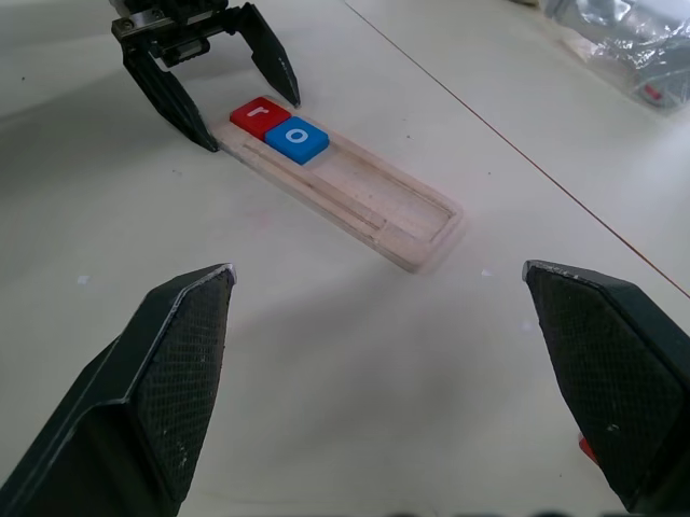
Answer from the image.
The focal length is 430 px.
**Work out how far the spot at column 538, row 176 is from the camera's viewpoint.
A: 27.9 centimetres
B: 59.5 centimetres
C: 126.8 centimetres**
A

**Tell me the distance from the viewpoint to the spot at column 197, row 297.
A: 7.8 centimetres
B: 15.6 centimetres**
A

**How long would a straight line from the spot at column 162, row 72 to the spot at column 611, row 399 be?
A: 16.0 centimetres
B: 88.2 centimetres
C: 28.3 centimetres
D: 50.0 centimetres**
C

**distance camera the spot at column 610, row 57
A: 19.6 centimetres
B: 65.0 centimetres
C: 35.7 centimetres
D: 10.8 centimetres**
C

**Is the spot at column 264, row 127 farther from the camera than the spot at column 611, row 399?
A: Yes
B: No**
A

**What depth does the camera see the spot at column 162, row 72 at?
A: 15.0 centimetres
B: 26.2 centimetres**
B

